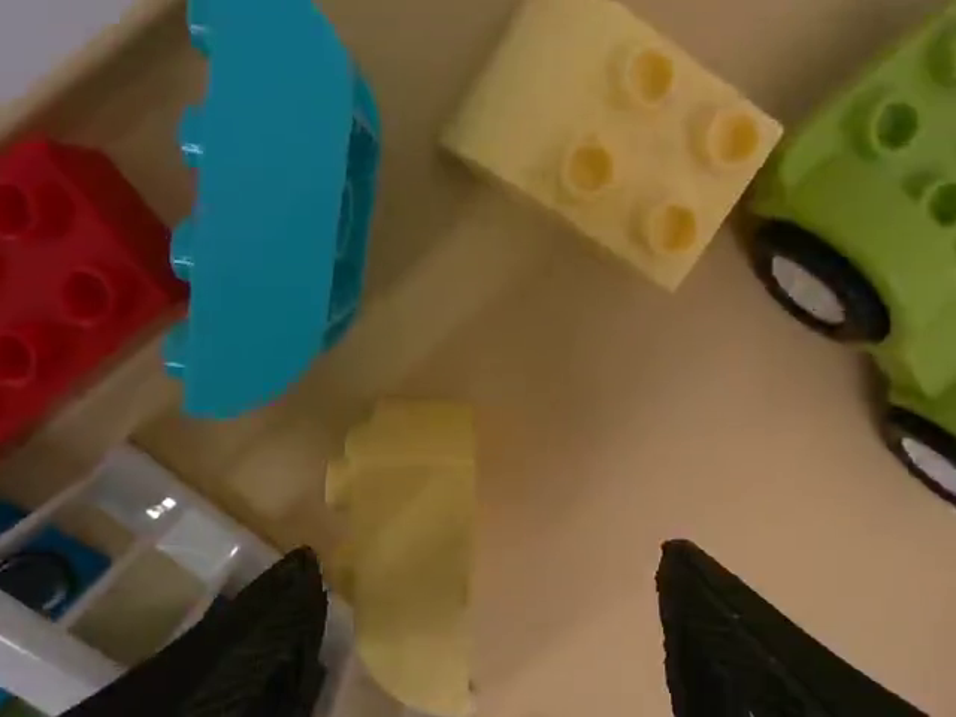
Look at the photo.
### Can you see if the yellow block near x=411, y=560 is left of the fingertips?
yes

